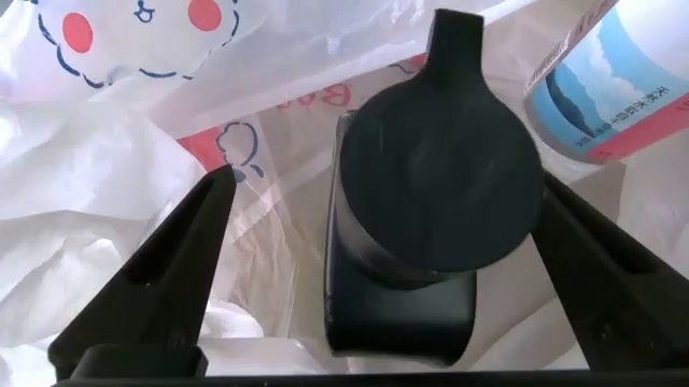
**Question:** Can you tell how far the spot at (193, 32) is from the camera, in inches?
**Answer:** 5.1 in

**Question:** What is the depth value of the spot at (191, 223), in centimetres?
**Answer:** 9.3 cm

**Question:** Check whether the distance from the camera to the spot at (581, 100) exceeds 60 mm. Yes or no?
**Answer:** yes

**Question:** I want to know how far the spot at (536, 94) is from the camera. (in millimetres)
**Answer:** 152 mm

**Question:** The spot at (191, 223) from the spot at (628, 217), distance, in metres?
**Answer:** 0.209 m

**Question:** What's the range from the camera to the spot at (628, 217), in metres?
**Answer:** 0.182 m

